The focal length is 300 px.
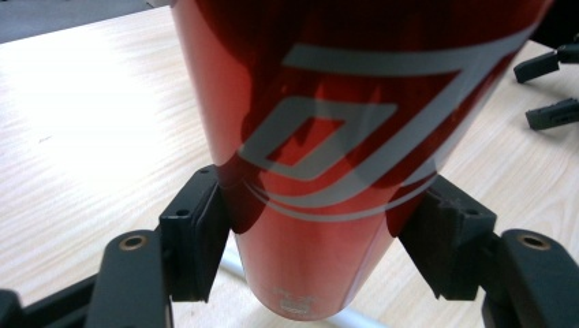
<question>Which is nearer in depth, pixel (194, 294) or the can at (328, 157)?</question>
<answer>The can at (328, 157).</answer>
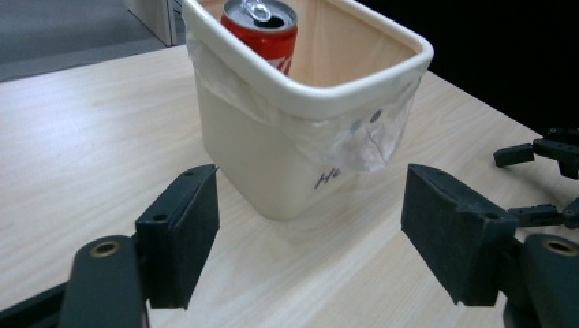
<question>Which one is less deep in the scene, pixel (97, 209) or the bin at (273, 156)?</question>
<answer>The bin at (273, 156).</answer>
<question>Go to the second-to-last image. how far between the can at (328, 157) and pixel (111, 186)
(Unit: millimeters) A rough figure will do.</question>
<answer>237 mm.</answer>
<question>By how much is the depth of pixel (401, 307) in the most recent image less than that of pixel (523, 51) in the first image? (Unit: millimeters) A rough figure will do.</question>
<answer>185 mm.</answer>
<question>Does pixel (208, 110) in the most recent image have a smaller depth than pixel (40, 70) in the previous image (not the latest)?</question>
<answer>Yes.</answer>
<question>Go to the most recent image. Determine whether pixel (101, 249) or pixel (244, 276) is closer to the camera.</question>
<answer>Pixel (101, 249).</answer>
